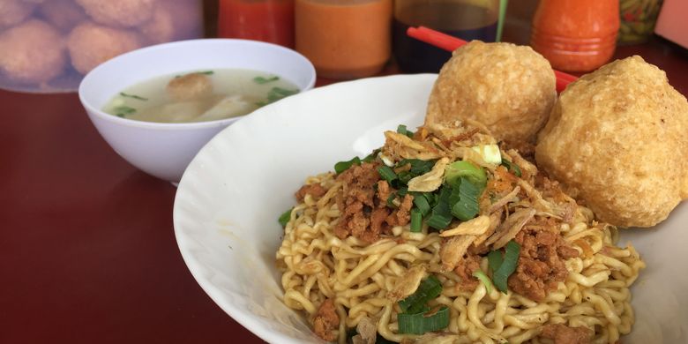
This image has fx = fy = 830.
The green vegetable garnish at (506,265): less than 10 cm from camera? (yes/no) no
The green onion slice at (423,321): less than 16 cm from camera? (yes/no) no
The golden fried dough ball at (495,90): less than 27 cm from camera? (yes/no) no
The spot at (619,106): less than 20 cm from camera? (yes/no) no
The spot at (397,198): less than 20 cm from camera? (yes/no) no
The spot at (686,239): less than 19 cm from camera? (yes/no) no
